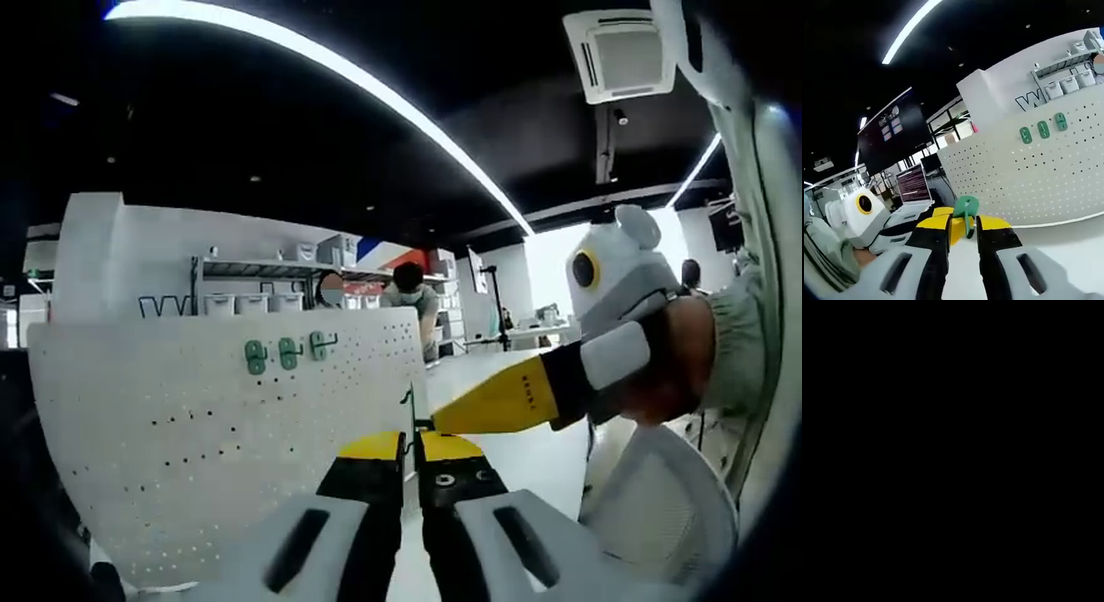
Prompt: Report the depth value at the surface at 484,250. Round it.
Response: The depth is 5.7 m.

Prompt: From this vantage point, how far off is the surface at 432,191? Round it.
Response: 3.4 m or so.

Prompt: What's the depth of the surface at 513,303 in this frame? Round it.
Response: 5.2 m from the camera.

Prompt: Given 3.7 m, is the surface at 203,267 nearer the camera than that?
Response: Yes

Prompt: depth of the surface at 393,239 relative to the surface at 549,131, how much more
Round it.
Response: The surface at 393,239 is 2.4 m farther back.

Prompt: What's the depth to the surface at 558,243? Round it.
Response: That's 4.8 m.

